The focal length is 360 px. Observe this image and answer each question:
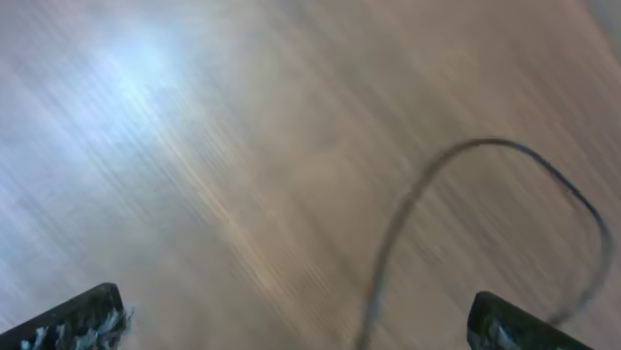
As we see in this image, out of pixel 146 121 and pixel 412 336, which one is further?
pixel 412 336

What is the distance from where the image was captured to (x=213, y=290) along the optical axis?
213mm

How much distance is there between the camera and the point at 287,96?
0.245m

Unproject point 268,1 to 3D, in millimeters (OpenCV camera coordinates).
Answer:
(-29, -120, 251)

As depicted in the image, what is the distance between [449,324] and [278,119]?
187 mm

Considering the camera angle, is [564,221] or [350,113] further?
[564,221]

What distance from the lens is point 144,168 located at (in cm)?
21.1

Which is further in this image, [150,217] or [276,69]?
[276,69]

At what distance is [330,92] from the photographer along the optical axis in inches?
10.02

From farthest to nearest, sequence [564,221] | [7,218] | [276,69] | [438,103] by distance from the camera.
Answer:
[564,221] > [438,103] > [276,69] > [7,218]

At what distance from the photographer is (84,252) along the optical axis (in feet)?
0.642

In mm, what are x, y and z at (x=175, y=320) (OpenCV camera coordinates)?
(-78, 84, 205)

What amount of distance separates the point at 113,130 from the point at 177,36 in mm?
72

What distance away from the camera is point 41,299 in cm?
18.7

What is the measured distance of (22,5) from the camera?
204 mm

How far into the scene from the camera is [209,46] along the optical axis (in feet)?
0.766

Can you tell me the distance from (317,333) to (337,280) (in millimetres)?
36

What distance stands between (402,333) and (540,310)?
0.121 meters

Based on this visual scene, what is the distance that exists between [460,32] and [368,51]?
0.088m

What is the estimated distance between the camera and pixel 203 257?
214mm

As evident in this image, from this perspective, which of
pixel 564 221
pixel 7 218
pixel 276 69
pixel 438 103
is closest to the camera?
pixel 7 218

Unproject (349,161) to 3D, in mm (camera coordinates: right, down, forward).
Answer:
(26, -9, 251)

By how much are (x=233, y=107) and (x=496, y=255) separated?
8.73 inches
